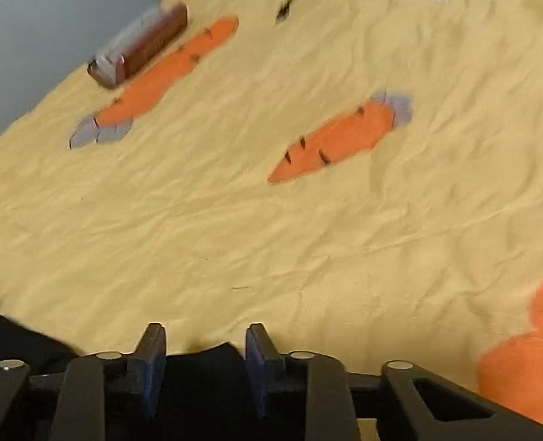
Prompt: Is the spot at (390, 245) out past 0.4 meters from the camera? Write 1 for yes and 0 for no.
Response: 0

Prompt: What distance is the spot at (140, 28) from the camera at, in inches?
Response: Close to 18.1 inches.

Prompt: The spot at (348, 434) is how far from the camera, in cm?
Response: Maybe 6.6 centimeters.

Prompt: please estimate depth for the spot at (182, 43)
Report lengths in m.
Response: Approximately 0.443 meters.

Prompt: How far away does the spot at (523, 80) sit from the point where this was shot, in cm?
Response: Its depth is about 22.2 centimeters.

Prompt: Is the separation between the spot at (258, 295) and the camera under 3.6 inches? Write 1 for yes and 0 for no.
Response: 0

